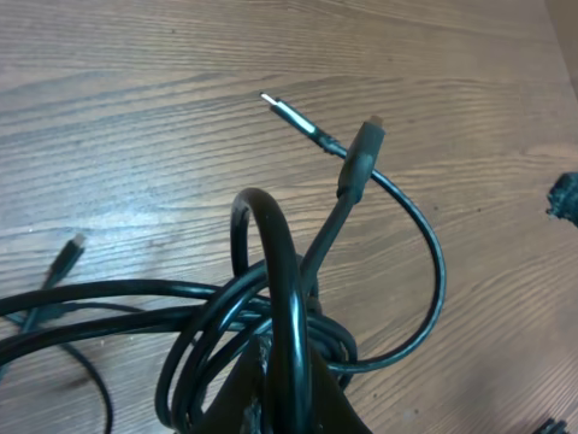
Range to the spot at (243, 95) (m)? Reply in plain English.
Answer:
The estimated depth of the spot at (243, 95) from the camera is 0.385 m.
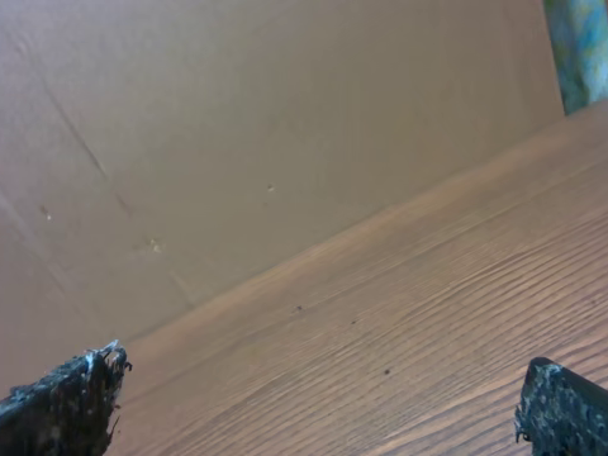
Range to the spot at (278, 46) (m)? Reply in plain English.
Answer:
The estimated depth of the spot at (278, 46) from the camera is 0.555 m.
